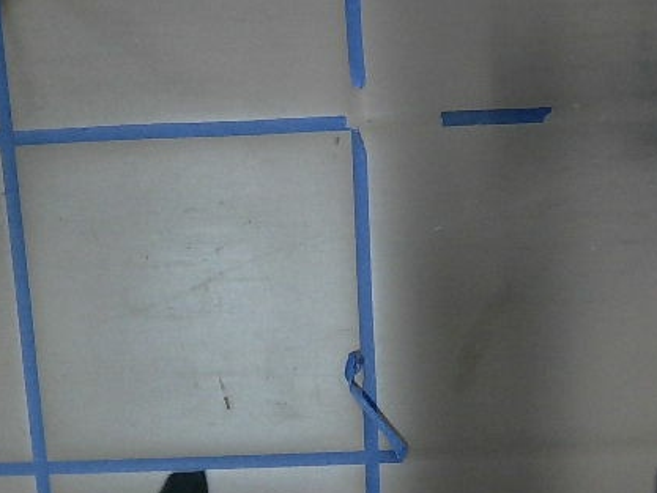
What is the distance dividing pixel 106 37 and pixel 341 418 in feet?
1.007

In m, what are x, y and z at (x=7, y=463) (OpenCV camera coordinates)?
(-0.232, 0.157, 0.554)

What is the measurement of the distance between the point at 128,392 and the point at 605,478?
347mm

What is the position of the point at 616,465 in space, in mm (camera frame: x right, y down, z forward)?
(206, 157, 516)

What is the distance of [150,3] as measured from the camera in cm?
48.3

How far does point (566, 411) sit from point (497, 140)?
0.198 m

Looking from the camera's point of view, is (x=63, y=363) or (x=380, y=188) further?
(x=63, y=363)

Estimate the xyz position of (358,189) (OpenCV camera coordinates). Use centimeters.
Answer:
(2.0, -3.9, 49.5)

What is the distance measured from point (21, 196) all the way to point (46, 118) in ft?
0.185

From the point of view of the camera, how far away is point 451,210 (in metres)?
0.492

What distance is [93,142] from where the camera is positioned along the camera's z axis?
50.4 centimetres

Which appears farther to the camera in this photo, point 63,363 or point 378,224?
point 63,363

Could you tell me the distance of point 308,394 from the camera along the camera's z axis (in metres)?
0.525

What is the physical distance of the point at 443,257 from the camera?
49.8 cm

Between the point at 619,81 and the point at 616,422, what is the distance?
9.42 inches

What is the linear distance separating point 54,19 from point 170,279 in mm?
190

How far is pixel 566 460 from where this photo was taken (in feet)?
1.700

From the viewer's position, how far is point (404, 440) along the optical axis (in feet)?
1.724

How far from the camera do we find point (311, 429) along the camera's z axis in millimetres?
530

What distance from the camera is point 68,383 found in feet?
1.767

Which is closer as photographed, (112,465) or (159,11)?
(159,11)
